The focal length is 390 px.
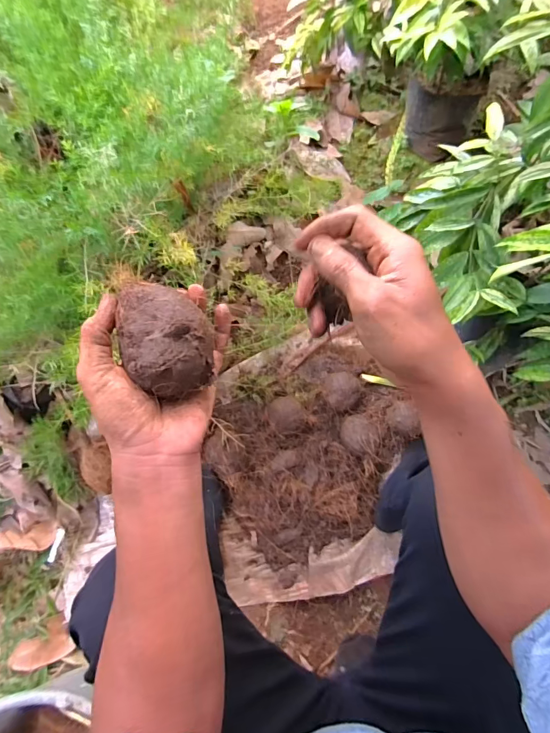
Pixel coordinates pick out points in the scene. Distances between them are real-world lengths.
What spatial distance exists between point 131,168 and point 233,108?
316 millimetres

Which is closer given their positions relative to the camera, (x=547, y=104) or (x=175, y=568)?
(x=175, y=568)

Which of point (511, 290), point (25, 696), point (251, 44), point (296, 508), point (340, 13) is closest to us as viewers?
point (25, 696)

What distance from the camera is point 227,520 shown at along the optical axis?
2.452ft

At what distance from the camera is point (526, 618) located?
0.897 feet

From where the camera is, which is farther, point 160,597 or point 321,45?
point 321,45

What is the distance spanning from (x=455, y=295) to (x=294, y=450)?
0.393 metres

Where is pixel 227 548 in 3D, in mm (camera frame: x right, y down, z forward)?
(-89, 338, 734)

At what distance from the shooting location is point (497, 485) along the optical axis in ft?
0.853

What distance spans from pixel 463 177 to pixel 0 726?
1.055m

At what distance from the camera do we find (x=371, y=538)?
739mm

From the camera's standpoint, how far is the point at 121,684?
0.256 m

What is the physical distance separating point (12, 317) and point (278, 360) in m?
0.472

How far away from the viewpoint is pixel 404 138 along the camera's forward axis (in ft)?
3.038

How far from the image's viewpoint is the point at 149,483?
0.847ft

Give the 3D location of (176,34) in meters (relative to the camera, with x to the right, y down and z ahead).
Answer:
(-0.202, -0.684, 0.812)

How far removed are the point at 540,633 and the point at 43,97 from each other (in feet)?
2.984

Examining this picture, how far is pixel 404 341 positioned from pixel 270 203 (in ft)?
1.991

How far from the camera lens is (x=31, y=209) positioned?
1.857 feet

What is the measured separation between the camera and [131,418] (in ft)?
0.833

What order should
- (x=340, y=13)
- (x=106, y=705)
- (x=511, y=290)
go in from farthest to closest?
(x=340, y=13)
(x=511, y=290)
(x=106, y=705)

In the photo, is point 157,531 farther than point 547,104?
No

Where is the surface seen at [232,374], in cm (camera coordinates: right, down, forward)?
(-8.8, 1.7, 80.9)
